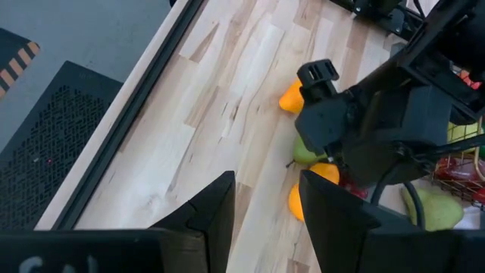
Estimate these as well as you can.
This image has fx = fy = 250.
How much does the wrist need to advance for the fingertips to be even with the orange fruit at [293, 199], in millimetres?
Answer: About 239 mm.
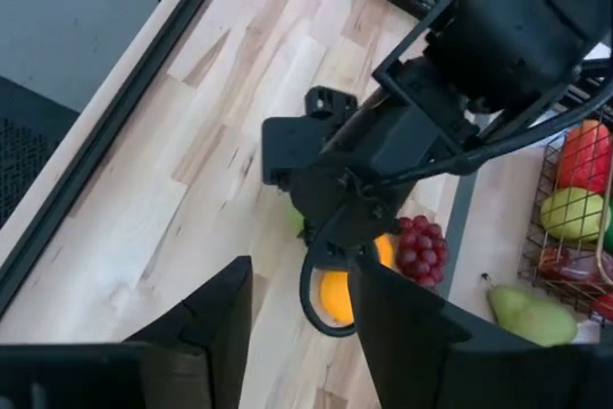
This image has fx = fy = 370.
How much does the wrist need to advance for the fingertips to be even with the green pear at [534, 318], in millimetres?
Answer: About 257 mm.
